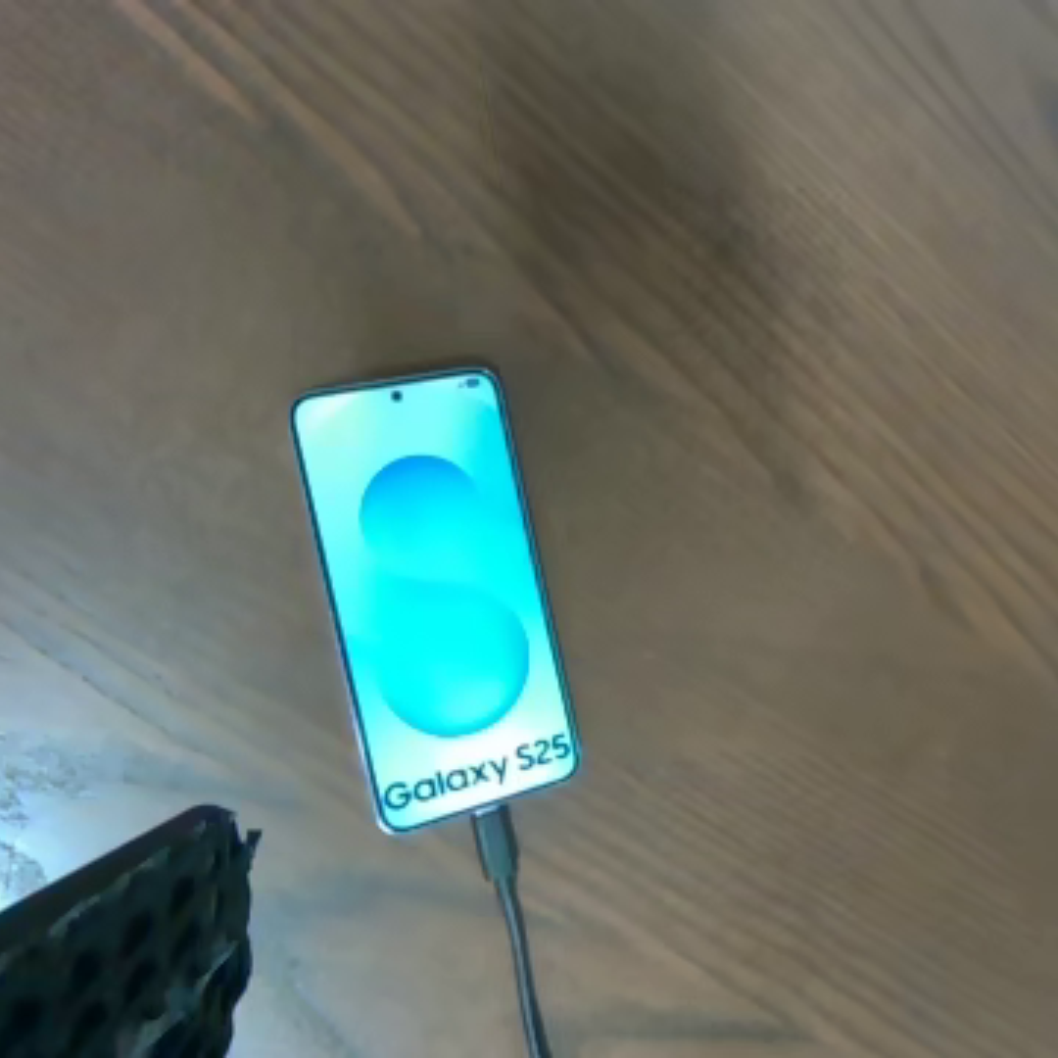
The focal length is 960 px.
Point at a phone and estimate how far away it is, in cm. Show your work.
Position in the image: (407, 442)
Opposite edges: (391, 379), (482, 807)
Span in the image = √((482 − 391)² + (807 − 379)²) = 438 px
Real span ≈ 14.4 cm
Distance = focal length × real span ÷ span in the image = 960 × 14.4 ÷ 438 = 31.6 cm
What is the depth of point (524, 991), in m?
0.328
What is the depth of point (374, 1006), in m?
0.308
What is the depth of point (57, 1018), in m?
0.069
